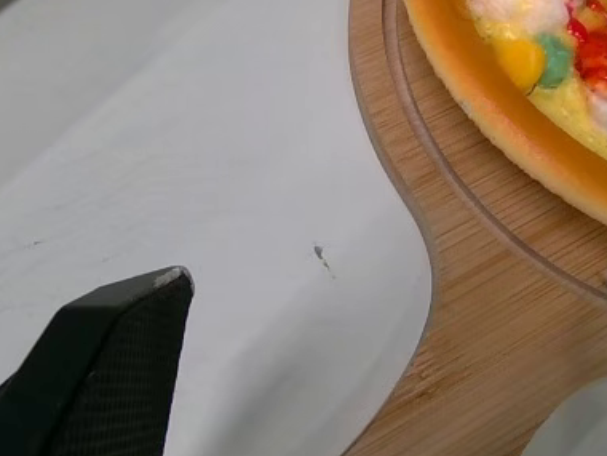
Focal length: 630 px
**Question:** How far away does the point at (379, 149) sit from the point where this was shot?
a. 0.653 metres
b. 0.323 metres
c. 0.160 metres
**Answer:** c. 0.160 metres

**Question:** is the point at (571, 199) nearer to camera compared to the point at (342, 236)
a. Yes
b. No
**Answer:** a. Yes

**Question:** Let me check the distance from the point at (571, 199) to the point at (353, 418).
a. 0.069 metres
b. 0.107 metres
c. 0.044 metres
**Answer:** a. 0.069 metres

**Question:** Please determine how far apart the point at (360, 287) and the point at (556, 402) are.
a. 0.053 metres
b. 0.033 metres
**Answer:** a. 0.053 metres

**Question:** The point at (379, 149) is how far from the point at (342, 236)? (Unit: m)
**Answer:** 0.024 metres

